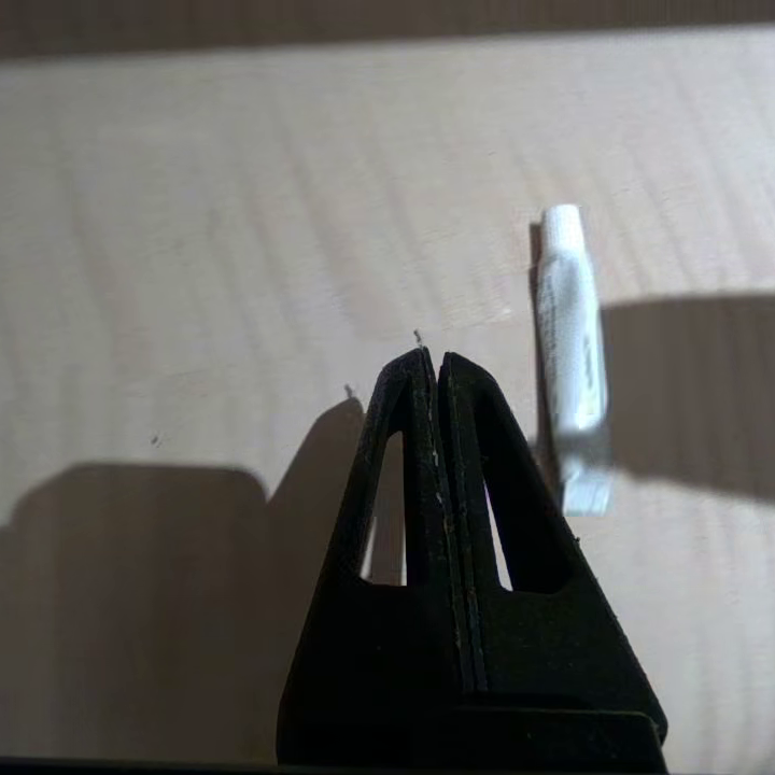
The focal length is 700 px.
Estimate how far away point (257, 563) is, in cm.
14.7
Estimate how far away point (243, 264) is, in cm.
16.0
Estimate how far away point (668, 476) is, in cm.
17.2
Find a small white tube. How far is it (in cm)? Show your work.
Pixel: (566, 289)
Endpoints: (558, 206), (586, 513)
Span in pixels = sqrt((586 - 558)**2 + (513 - 206)**2) = 308 px
Physical span ~ 7.4 cm
Distance = focal length * physical span / span in pixels = 700 * 7.4 / 308 = 16.8 cm
